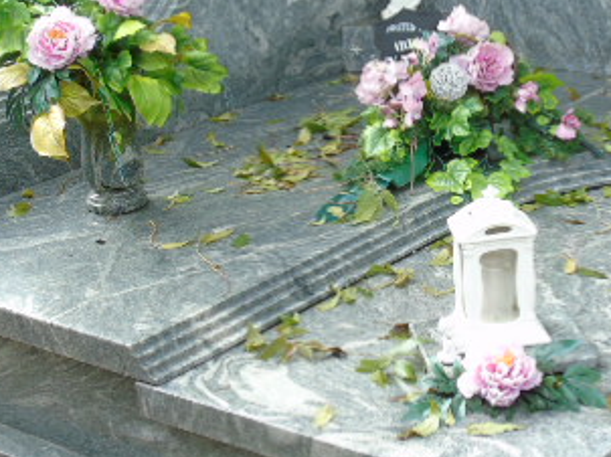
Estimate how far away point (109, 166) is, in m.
3.300
